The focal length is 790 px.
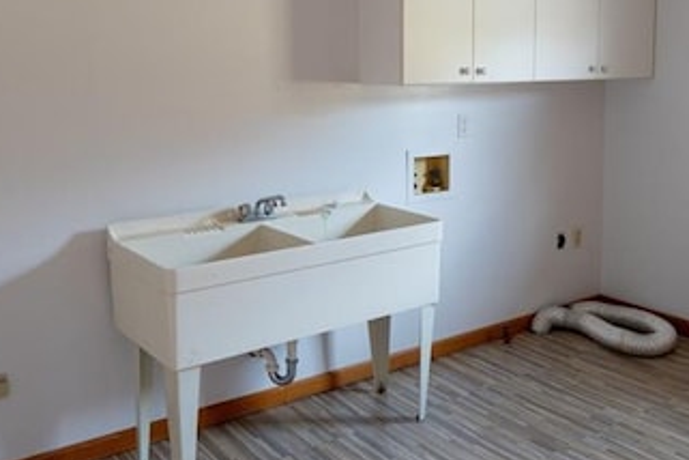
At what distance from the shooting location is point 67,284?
303 cm

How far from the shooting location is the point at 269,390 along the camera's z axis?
3.54 meters

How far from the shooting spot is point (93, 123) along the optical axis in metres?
2.96

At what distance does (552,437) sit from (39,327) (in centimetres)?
197

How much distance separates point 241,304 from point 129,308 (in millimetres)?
447

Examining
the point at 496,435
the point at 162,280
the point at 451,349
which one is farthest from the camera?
the point at 451,349

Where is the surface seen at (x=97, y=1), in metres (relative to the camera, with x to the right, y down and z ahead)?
(-0.88, -0.82, 2.88)

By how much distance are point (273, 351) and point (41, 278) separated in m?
0.99

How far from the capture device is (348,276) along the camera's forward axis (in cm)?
301

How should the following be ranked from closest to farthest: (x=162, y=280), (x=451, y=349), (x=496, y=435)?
1. (x=162, y=280)
2. (x=496, y=435)
3. (x=451, y=349)

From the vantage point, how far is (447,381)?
12.3 feet

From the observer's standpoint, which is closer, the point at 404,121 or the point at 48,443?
the point at 48,443

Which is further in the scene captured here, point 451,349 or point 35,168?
point 451,349

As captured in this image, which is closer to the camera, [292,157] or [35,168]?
[35,168]

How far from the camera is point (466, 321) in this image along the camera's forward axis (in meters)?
4.12

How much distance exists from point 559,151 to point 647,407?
1489mm

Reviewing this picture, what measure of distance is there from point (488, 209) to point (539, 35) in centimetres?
94

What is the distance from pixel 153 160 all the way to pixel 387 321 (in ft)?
3.96

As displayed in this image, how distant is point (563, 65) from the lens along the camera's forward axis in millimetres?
3756

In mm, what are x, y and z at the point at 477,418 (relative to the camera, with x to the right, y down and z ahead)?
(565, 780, 3388)

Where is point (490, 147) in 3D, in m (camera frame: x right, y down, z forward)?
(0.75, -0.42, 4.01)

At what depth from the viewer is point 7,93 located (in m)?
2.78

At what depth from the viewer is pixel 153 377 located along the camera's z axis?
318cm
